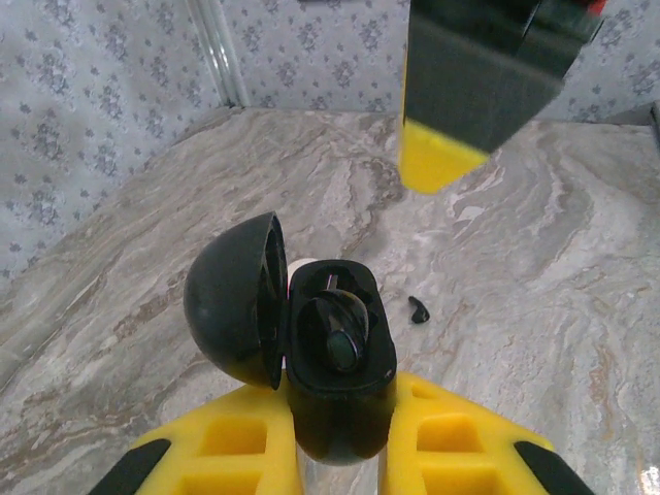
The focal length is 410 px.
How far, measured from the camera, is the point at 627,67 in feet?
1.856

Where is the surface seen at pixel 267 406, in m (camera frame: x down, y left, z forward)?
(0.028, 0.012, 0.070)

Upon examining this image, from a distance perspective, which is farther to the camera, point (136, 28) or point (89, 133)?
point (136, 28)

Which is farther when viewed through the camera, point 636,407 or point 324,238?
point 324,238

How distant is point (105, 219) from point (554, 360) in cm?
55.9

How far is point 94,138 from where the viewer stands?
1.920ft

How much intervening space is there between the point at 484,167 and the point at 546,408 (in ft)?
1.042

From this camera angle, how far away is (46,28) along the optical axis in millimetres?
507

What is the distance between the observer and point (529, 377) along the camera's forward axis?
312 mm

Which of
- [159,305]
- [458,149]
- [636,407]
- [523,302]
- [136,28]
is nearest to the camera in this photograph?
[458,149]

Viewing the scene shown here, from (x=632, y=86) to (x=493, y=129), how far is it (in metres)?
0.600

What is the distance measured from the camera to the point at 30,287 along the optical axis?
47.2 centimetres

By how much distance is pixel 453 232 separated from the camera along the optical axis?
0.440m

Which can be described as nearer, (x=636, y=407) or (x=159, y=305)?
(x=636, y=407)

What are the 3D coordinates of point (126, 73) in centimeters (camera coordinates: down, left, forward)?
(-26.9, 32.2, 61.7)

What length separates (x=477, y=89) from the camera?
0.469 ft

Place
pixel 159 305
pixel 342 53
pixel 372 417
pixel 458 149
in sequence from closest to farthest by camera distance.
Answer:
1. pixel 372 417
2. pixel 458 149
3. pixel 159 305
4. pixel 342 53

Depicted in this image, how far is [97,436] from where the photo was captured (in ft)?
1.068

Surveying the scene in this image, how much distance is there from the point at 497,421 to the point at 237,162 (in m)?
0.596

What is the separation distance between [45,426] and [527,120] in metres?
0.418

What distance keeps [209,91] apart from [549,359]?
74.4 cm

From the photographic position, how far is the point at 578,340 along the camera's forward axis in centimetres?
32.9

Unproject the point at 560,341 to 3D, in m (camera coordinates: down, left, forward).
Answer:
(0.077, -0.185, 0.330)
